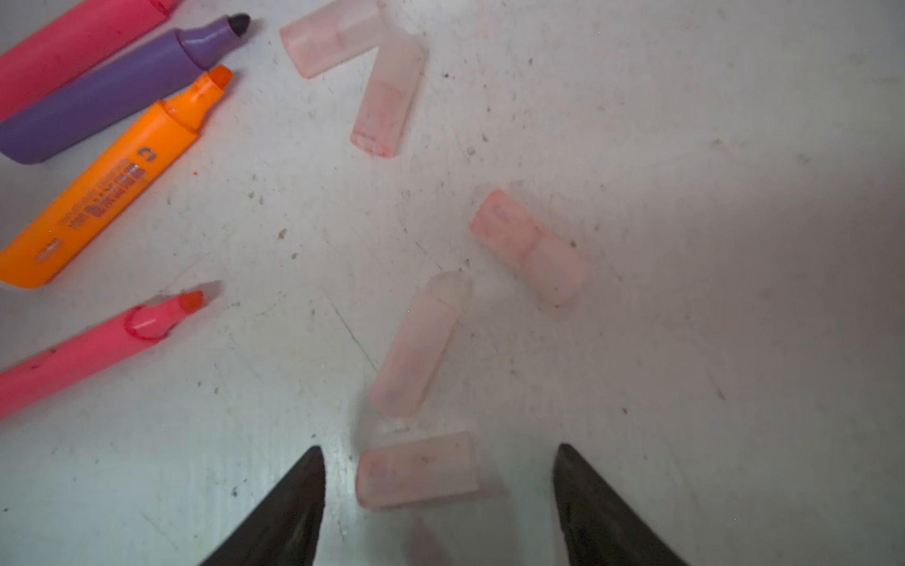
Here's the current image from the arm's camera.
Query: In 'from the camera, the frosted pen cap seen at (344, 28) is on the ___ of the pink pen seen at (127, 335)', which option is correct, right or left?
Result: Right.
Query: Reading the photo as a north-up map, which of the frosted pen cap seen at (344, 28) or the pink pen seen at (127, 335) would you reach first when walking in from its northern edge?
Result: The frosted pen cap.
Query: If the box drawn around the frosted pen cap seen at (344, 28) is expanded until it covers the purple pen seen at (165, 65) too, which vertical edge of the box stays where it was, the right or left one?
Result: Right.
